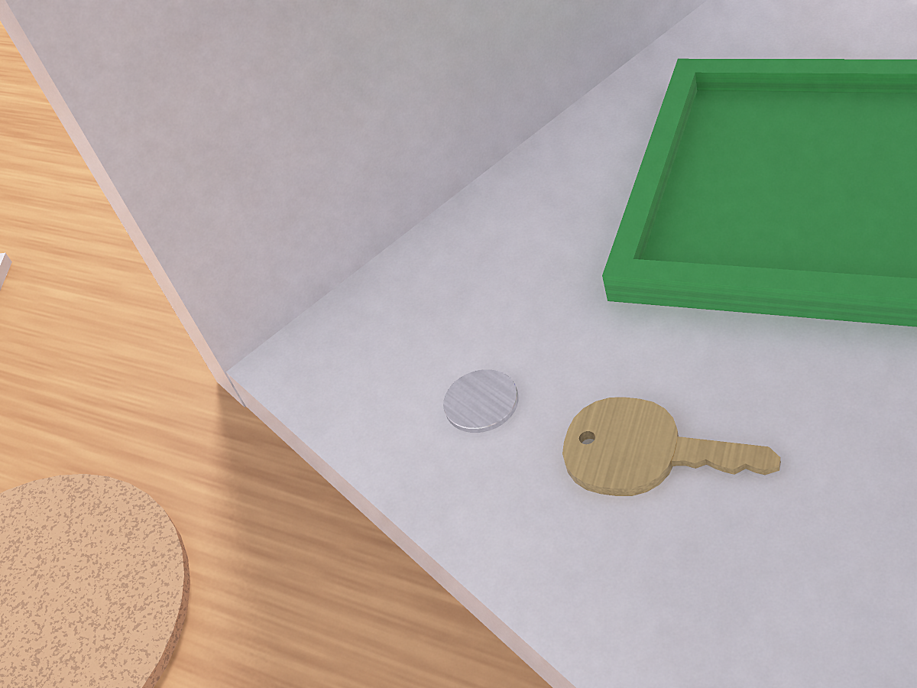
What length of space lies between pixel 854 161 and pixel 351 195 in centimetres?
14.1

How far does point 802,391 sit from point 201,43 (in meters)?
0.168

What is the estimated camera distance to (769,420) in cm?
28.6

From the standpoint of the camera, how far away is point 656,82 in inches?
15.06

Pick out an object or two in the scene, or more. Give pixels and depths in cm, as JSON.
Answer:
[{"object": "coin", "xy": [481, 400], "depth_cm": 30.9}]

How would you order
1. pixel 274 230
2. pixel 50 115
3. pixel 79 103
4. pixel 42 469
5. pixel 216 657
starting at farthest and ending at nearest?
pixel 50 115
pixel 42 469
pixel 274 230
pixel 216 657
pixel 79 103

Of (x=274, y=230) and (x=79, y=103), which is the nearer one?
(x=79, y=103)

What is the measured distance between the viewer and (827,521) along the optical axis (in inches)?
10.41

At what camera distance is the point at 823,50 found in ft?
1.225

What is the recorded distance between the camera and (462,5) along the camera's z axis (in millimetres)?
336

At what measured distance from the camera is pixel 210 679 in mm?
294

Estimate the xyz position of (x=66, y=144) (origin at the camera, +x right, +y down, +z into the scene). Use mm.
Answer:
(-154, -79, 471)

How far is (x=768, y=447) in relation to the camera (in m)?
0.278

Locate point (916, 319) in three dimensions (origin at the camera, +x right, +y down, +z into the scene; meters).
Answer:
(0.112, -0.006, 0.292)

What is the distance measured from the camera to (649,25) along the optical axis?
1.286ft

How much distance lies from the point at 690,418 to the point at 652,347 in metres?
0.026

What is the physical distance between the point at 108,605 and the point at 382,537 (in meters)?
0.074

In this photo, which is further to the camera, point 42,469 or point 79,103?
point 42,469
